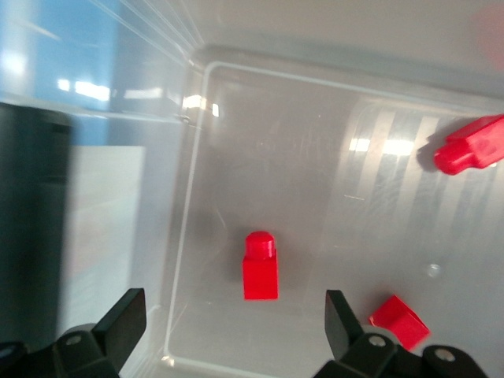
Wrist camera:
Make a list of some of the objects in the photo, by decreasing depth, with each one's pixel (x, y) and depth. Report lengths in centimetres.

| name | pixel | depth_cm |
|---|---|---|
| clear plastic bin | [237, 164] | 28.9 |
| red plastic block | [394, 316] | 28.3 |
| red plastic block | [260, 265] | 26.6 |
| red plastic block | [479, 144] | 25.1 |

